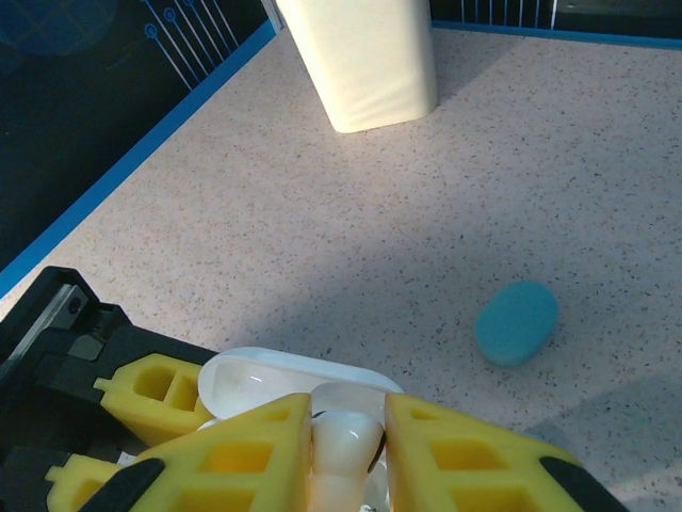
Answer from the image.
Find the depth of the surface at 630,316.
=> about 27.3 cm
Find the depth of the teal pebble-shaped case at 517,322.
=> about 26.9 cm
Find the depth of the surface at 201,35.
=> about 62.2 cm
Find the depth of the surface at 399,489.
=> about 7.1 cm
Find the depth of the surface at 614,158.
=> about 34.1 cm
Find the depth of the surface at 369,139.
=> about 44.3 cm
